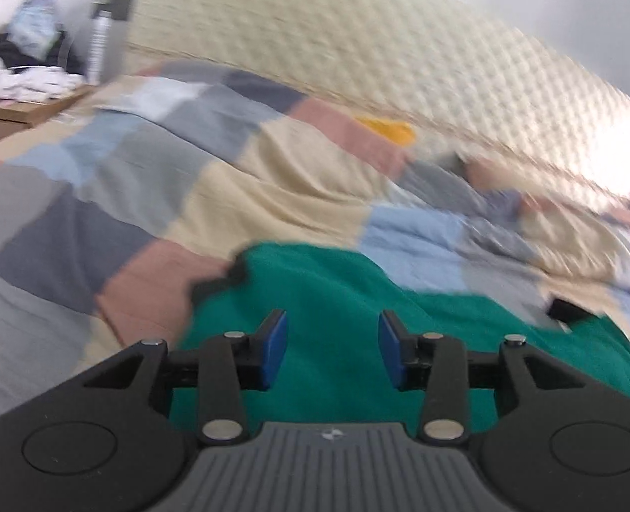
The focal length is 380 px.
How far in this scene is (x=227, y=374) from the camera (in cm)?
8.3

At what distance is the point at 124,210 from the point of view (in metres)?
0.43

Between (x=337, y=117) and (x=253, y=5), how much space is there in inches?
17.09

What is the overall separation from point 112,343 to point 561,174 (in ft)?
3.96

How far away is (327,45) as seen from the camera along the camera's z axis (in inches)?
32.84

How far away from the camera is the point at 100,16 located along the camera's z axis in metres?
0.82

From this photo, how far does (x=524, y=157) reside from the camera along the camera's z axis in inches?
37.45

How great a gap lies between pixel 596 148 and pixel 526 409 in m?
1.28

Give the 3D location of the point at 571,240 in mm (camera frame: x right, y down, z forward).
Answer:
(522, -23, 637)

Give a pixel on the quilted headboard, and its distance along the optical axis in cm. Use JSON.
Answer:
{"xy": [385, 67], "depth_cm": 85.5}

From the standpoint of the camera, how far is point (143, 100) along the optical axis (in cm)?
61.5

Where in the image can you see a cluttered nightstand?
(4,112)

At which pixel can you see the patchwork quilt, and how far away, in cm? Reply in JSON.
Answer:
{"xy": [135, 197], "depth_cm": 45.6}

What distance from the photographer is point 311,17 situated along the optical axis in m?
0.80

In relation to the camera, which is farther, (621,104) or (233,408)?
(621,104)

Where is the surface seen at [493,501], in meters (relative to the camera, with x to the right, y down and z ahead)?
(0.025, 0.037, 0.042)

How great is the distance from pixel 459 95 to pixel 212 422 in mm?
1016

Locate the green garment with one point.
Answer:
[345,288]

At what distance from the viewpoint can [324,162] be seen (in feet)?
2.06

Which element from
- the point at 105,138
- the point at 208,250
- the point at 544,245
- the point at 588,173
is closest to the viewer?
the point at 208,250

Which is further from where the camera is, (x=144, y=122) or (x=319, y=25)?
(x=319, y=25)
